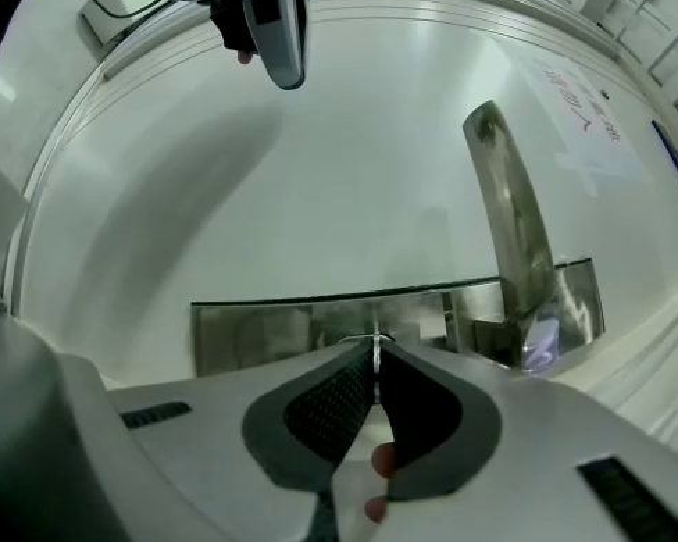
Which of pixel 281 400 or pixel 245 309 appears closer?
pixel 281 400

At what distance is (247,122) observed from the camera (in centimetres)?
18.2

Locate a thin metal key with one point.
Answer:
[378,337]

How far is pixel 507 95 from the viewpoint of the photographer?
5.68 inches

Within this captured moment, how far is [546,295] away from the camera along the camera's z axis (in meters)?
0.06

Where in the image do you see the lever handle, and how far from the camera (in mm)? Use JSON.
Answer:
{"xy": [510, 221], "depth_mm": 71}

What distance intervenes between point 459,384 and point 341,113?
22.1 centimetres

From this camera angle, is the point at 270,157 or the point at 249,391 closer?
the point at 249,391

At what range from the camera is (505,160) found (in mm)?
70

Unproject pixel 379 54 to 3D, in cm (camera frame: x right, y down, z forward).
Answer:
(3.9, -26.6, 17.7)

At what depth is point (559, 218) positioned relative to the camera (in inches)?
4.76

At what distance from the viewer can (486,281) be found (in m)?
0.13

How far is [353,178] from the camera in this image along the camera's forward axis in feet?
0.51

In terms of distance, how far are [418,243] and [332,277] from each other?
2.57 inches

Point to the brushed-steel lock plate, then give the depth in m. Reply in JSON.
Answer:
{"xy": [264, 317], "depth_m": 0.142}

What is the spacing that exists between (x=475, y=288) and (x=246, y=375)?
13.5cm

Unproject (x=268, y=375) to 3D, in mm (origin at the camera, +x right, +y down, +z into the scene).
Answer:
(-27, 40, 77)

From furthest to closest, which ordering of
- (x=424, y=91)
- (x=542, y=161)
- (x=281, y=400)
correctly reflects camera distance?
(x=424, y=91) → (x=542, y=161) → (x=281, y=400)

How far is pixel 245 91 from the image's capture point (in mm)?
192

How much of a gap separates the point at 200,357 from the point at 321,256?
121mm
